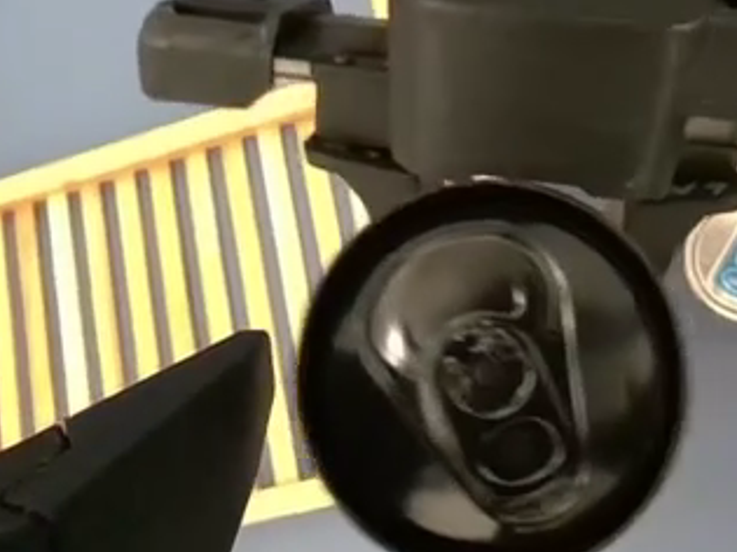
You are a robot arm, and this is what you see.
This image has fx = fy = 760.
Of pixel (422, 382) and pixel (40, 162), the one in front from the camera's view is pixel (422, 382).
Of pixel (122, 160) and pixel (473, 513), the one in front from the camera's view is pixel (473, 513).
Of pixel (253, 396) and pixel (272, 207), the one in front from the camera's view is pixel (253, 396).
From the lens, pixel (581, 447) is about 10.4 cm away.
